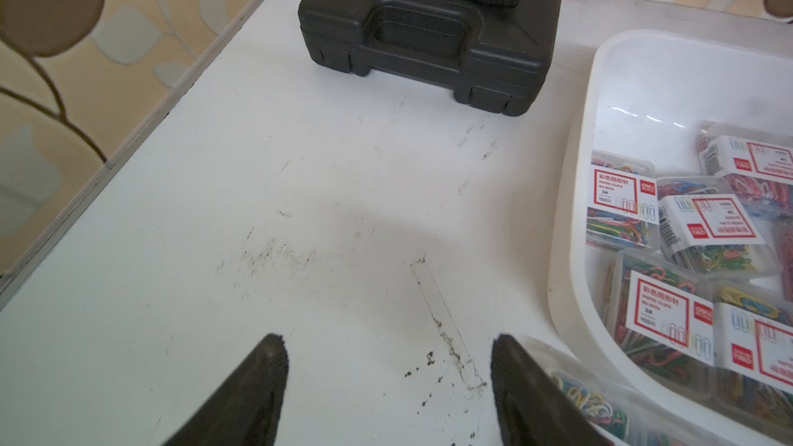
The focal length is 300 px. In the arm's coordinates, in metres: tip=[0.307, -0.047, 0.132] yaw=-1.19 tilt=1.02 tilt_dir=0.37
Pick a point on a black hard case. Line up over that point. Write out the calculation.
Black hard case: pixel (377, 20)
Going straight down, the gripper lands at: (386, 366)
Offset right in the image ≈ -0.008 m
Offset up in the image ≈ 0.265 m
Image right, in the arm's axes = (cos(yaw), sin(yaw)) = (cos(-1.19), sin(-1.19)) = (0.372, -0.928)
Image up, in the arm's axes = (-sin(yaw), cos(yaw)) = (0.928, 0.372)
Move = offset right × image right + offset up × image up = -0.008 × (0.372, -0.928) + 0.265 × (0.928, 0.372) = (0.243, 0.106) m
New position = tip + move = (0.307, -0.047) + (0.243, 0.106) = (0.550, 0.059) m
Distance to move = √(0.243² + 0.106²) = 0.265 m
Lined up before the move (within 0.02 m)? 0.265 ≥ 0.02, so no
